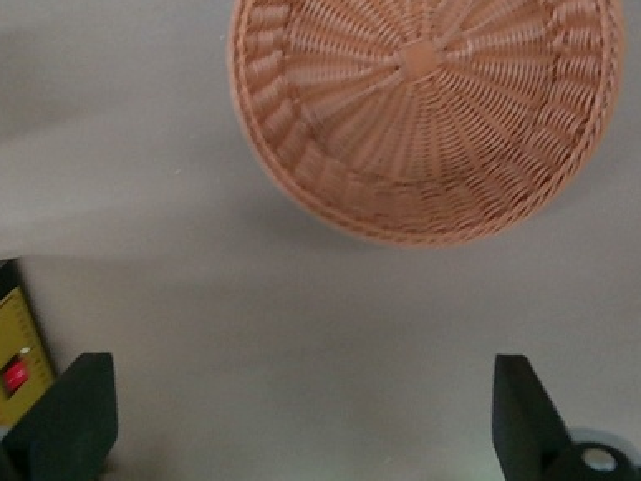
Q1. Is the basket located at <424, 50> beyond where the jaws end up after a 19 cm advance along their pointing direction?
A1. yep

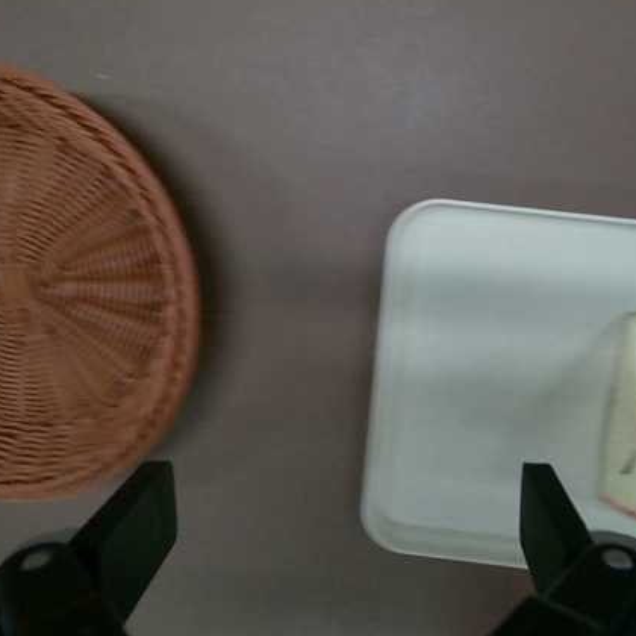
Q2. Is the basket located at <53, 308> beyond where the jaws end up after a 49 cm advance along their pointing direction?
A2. nope

